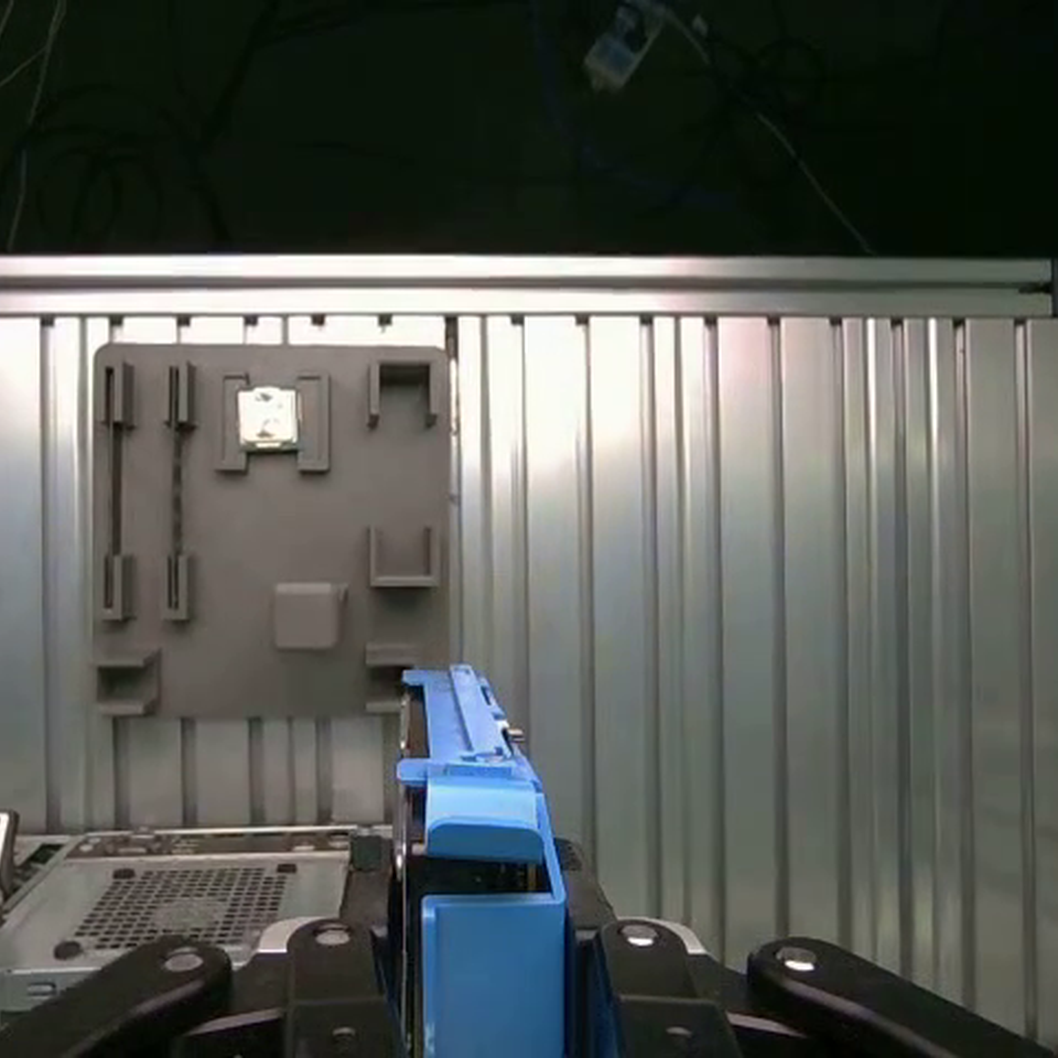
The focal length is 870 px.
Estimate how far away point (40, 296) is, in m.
0.512
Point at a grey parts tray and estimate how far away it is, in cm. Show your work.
Position in the image: (270, 490)
Endpoints: (269, 715), (273, 347)
Size in the image = √((273 − 269)² + (715 − 347)²) = 368 px
True size ≈ 21.5 cm
Distance from the camera = focal length × true size / size in the image = 870 × 21.5 / 368 = 50.8 cm
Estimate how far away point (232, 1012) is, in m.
0.099
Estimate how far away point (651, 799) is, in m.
0.530
